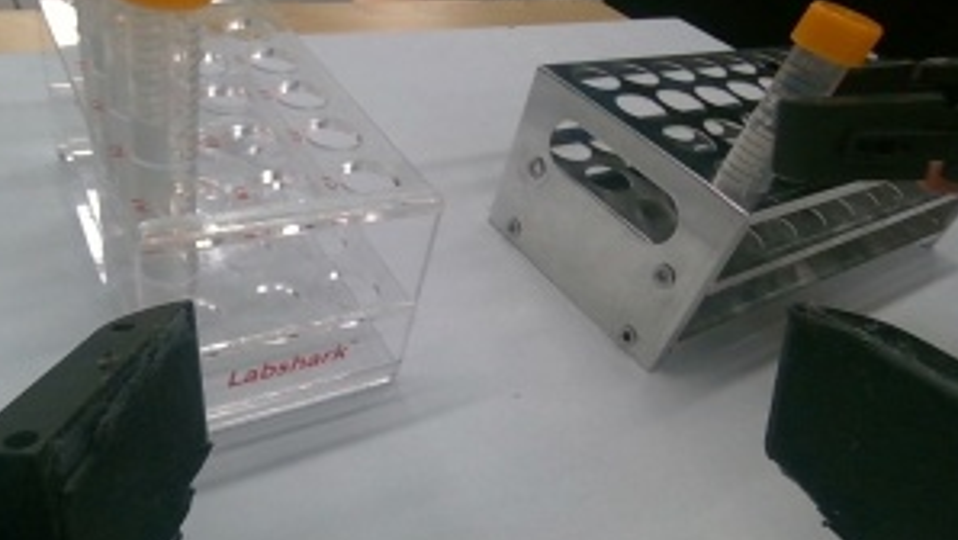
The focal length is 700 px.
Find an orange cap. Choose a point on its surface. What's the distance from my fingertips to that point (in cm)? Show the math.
Where the fingertips would meet: pixel (475, 340), depth ≈ 11.2 cm
Orange cap: pixel (837, 33), depth ≈ 19.2 cm
Forward = object depth - fingertip depth = 19.2 - 11.2 = 8.0 cm
Right of the fingertips ≈ 10.8 cm
Down from the fingertips ≈ -8.4 cm
Straight-line distance = sqrt(forward^2 + right^2 + down^2) = sqrt(8.0^2 + 10.8^2 + (-8.4)^2) = 15.8 cm
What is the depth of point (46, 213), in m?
0.259
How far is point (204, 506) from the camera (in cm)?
18.7
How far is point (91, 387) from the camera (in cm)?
7.2
